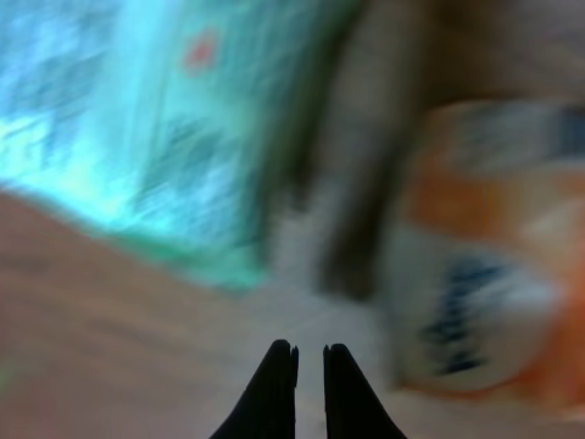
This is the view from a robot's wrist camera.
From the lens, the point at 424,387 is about 0.07 m away.
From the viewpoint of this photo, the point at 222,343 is 0.13 m away.
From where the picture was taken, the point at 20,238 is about 0.14 m away.
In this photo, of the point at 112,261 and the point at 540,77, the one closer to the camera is the point at 540,77.
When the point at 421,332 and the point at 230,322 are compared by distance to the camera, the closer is the point at 421,332.
